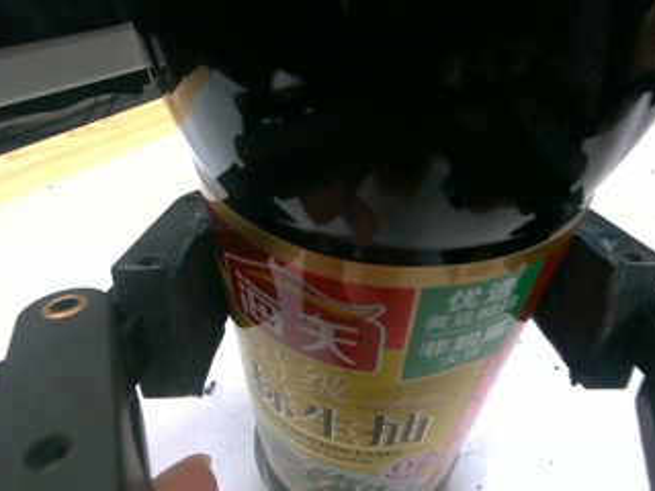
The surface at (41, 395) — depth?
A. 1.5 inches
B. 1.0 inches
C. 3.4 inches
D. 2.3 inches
D

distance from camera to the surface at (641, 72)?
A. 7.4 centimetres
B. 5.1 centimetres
B

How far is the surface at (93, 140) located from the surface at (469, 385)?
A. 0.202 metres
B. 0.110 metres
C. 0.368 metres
C

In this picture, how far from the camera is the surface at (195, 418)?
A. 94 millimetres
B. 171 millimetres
B

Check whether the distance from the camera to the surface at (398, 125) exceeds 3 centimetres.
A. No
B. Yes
B

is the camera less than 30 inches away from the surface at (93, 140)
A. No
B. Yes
B

